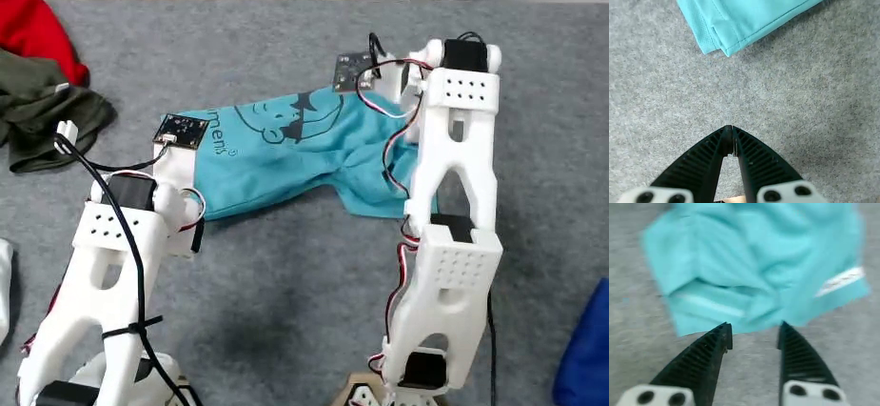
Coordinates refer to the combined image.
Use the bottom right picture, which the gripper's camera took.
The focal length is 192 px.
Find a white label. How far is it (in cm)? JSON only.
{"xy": [841, 279], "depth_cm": 21.2}
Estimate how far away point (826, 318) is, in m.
0.233
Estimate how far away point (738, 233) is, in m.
0.173
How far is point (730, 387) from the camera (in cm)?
25.5
